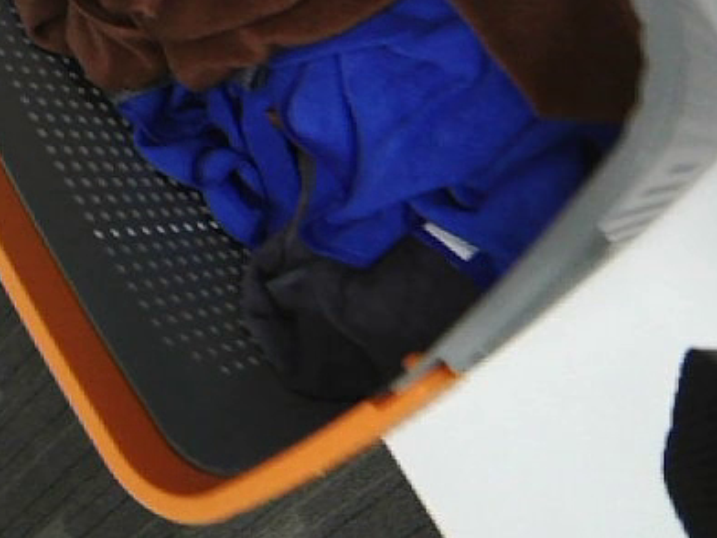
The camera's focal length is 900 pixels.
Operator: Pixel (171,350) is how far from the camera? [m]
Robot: 0.398 metres.
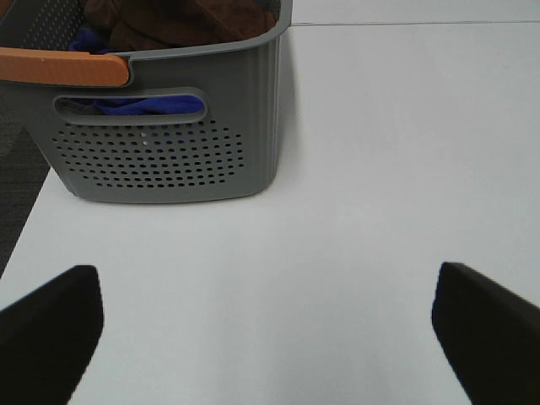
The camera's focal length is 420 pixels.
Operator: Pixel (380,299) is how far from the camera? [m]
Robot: 0.374 metres.
